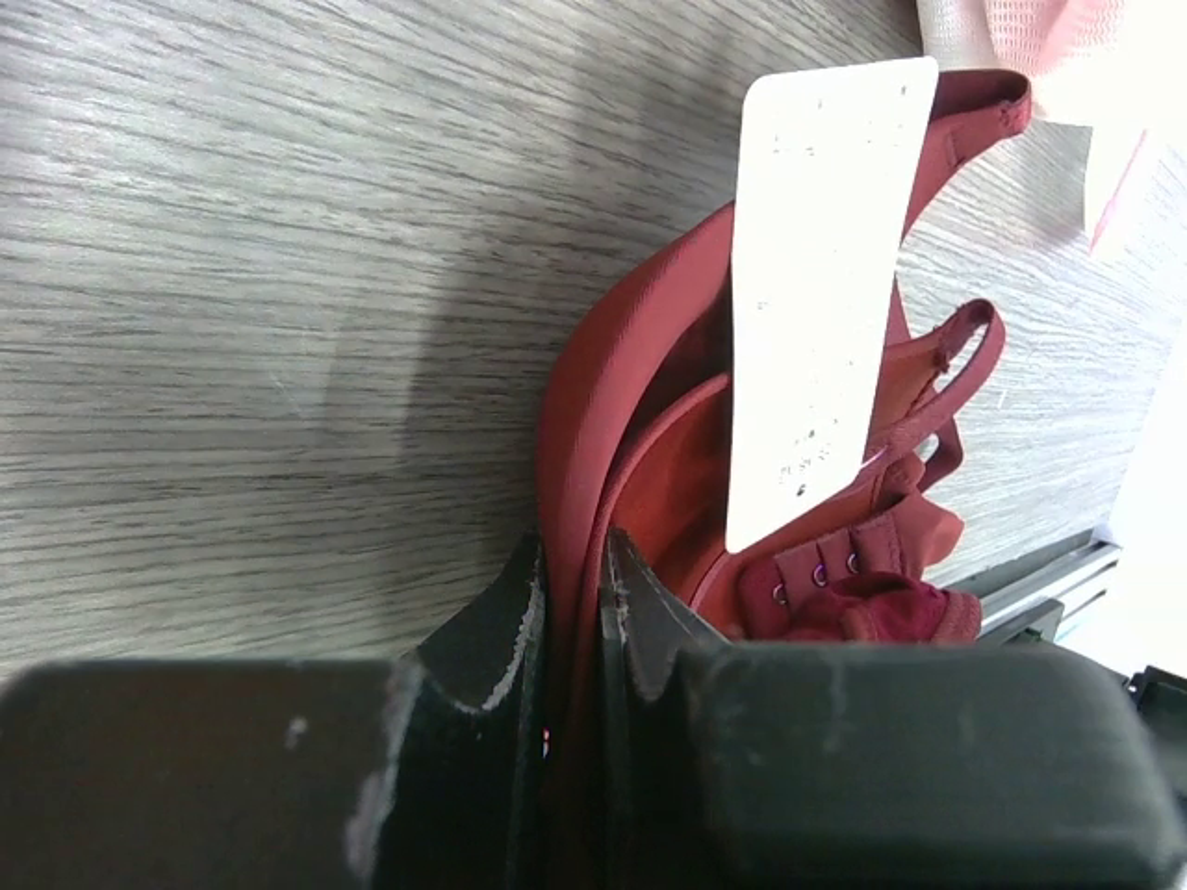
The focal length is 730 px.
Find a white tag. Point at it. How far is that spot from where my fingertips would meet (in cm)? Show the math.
Where the fingertips would meet: pixel (578, 538), depth: about 14.9 cm
White tag: pixel (826, 299), depth: about 13.4 cm
Ahead = object depth - fingertip depth = 13.4 - 14.9 = -1.5 cm
Right of the fingertips: about 4.6 cm
Down from the fingertips: about -4.6 cm
Total distance = sqrt(ahead^2 + right^2 + down^2) = sqrt((-1.5)^2 + 4.6^2 + (-4.6)^2) = 6.7 cm
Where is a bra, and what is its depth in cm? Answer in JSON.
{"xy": [631, 371], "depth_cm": 11.1}
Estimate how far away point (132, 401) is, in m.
0.100
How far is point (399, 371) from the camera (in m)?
0.126
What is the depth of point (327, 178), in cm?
10.9
